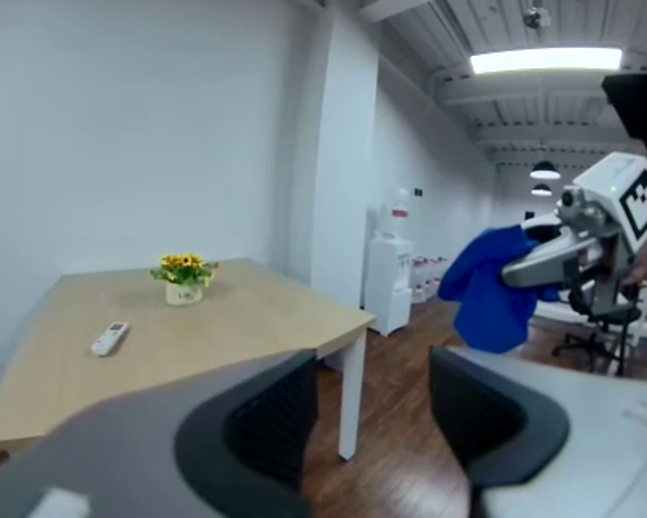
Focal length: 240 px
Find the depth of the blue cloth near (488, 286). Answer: around 19.6 cm
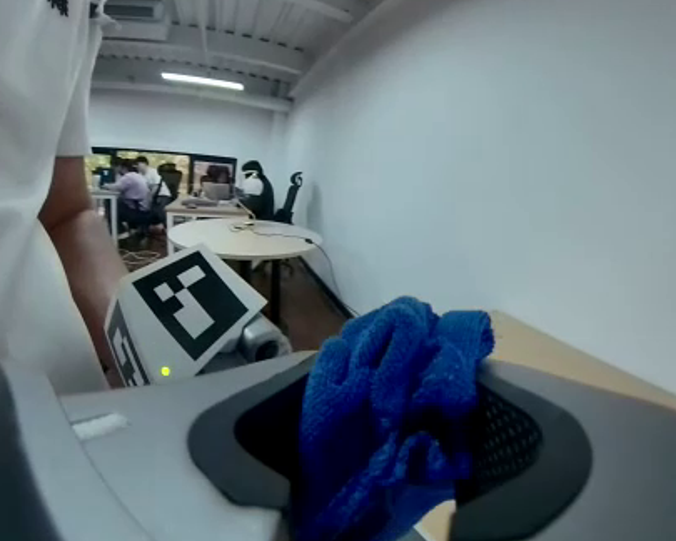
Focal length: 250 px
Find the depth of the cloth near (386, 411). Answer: around 7.9 cm
